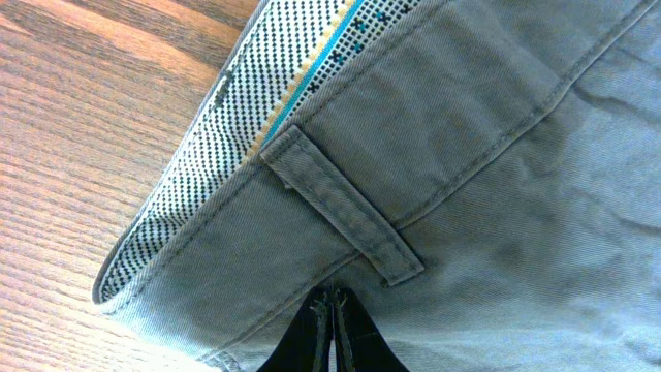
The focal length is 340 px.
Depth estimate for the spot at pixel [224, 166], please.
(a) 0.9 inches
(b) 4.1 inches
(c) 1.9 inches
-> (b)
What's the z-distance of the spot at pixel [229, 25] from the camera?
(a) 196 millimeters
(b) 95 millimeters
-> (b)
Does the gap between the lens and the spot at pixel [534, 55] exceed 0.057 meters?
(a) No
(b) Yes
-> (b)
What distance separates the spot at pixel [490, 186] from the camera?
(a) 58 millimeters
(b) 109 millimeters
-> (b)
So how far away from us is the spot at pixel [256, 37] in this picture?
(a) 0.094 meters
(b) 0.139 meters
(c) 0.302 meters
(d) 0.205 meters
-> (a)
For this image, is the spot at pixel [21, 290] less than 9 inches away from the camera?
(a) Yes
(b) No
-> (a)
